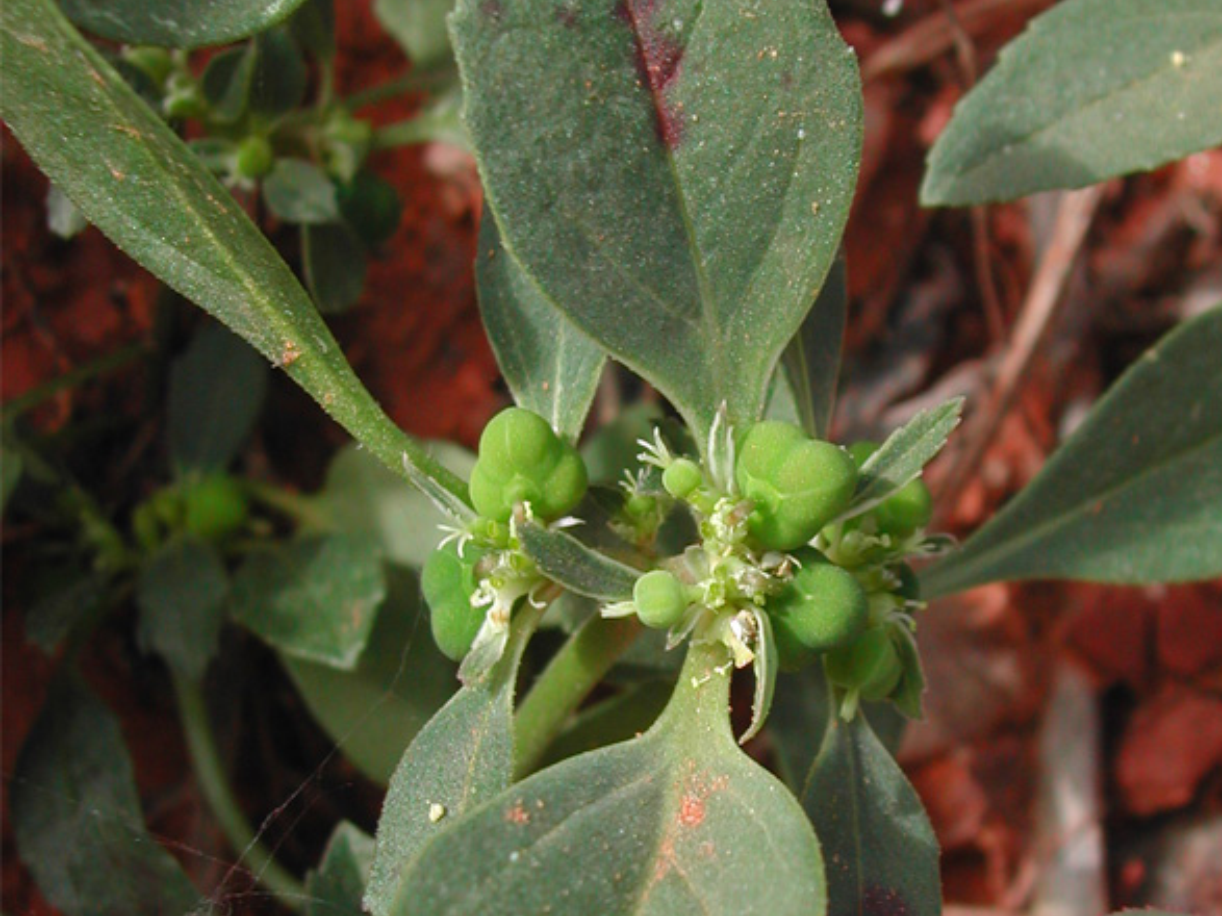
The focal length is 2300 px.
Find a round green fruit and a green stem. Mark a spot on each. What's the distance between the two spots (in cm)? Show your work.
Round green fruit: at (792, 484), depth ≈ 7.4 cm
Green stem: at (225, 794), depth ≈ 10.6 cm
Offset across the image ≈ 3.0 cm
Depth offset = 10.6 − 7.4 = 3.2 cm
Straight-line distance = √(offset across the image² + depth offset²) = √(3.0² + 3.2²) = 4.4 cm
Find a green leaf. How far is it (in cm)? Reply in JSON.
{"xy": [648, 82], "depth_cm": 7.8}
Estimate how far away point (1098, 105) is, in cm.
9.7
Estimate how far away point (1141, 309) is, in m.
0.134
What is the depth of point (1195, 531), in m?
0.099
